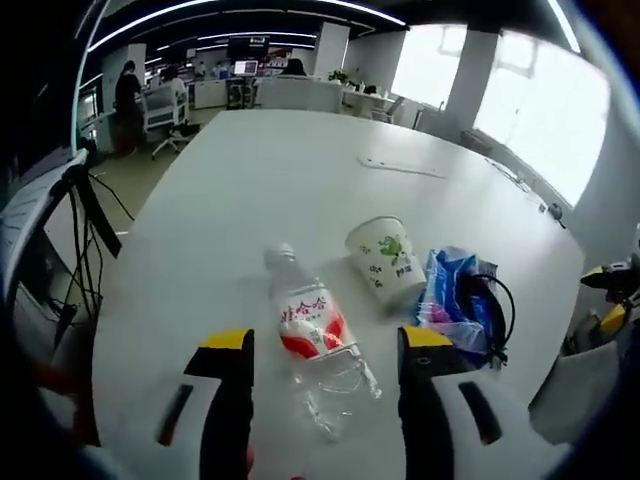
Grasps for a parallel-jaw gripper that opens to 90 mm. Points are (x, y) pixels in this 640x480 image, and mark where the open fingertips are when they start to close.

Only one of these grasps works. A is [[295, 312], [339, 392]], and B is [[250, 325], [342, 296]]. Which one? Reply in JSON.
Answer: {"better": "B", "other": "finger_hits_object"}

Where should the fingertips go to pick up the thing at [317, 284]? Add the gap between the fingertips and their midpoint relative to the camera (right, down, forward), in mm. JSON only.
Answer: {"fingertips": [[261, 324], [336, 302]], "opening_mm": 68, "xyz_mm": [-21, 63, 167]}

